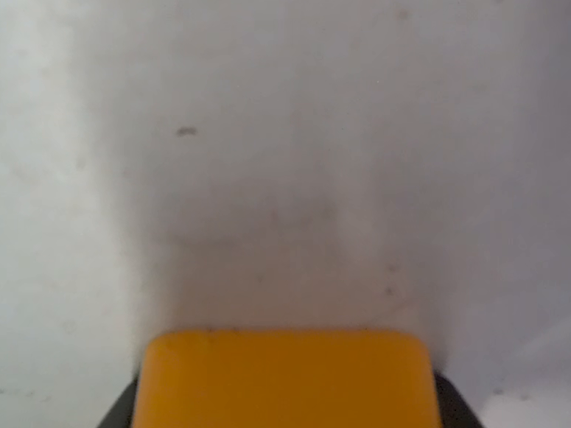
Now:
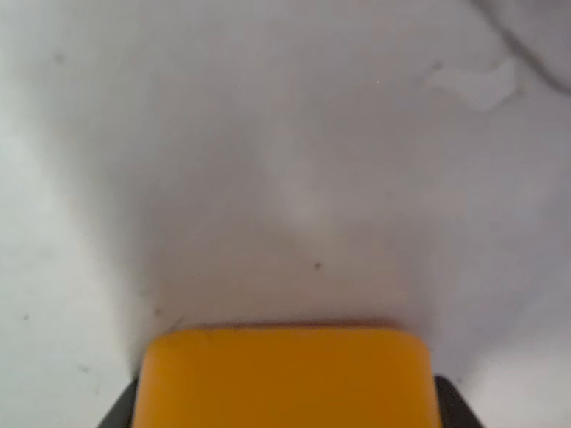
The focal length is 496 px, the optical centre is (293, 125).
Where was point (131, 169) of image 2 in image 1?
[485, 125]
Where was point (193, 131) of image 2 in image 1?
out of view
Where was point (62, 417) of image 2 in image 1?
hidden
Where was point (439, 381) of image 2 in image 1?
on the gripper
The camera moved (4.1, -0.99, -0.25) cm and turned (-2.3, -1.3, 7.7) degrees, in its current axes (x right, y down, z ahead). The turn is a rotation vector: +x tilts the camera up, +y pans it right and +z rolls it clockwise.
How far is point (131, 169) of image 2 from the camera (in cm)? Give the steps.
In image 1: (485, 125)
Lens distortion: small
Without the rotation = (485, 125) rotated by (2.3, 1.3, -7.7) degrees = (495, 78)
Disparity in x = 495 − 131 = 364 px
Pixels from centre = 495 − 293 = 202 px
Depth = (focal length × move right − pixels from centre × move ahead) / disparity = (496 × 4.1 − 202 × (-0.25)) / 364 = (2033.6 − (-50.5)) / 364 = 2084.1 / 364 = 5.7 cm
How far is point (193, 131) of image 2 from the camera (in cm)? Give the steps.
In image 1: out of view, so can't triangulate
Estimated depth ≈ 5.4 cm
